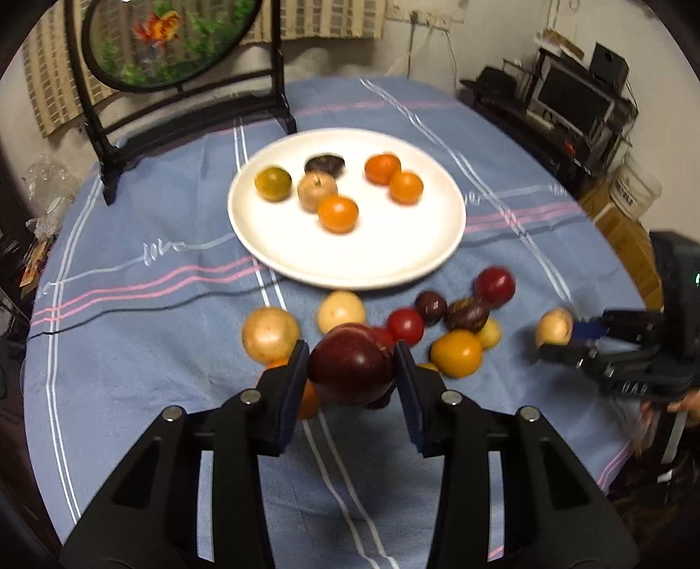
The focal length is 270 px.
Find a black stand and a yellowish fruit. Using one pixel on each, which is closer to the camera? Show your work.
Black stand: at (149, 143), depth ≈ 33.0 cm
Yellowish fruit: at (341, 307), depth ≈ 20.0 cm
Depths: 20.0 < 33.0
Closer: yellowish fruit
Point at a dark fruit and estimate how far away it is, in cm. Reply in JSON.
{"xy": [431, 305], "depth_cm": 20.9}
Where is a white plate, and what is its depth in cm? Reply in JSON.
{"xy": [394, 244], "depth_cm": 26.6}
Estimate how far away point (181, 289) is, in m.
0.222
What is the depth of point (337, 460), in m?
0.159
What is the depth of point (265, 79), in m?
0.825
